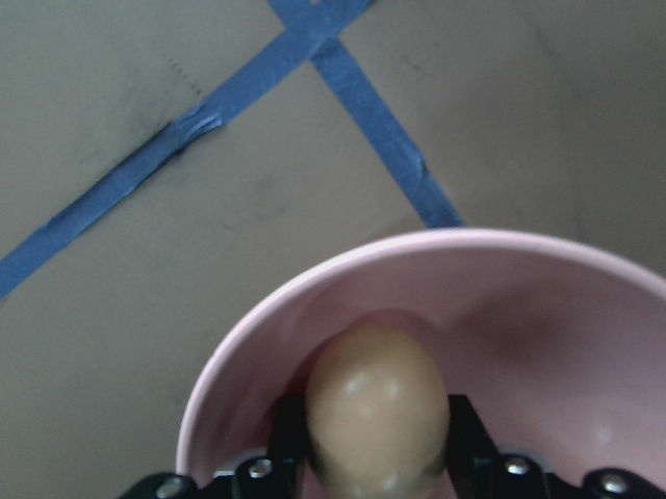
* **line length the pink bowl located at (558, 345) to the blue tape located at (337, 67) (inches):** 4
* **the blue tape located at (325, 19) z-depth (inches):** 5
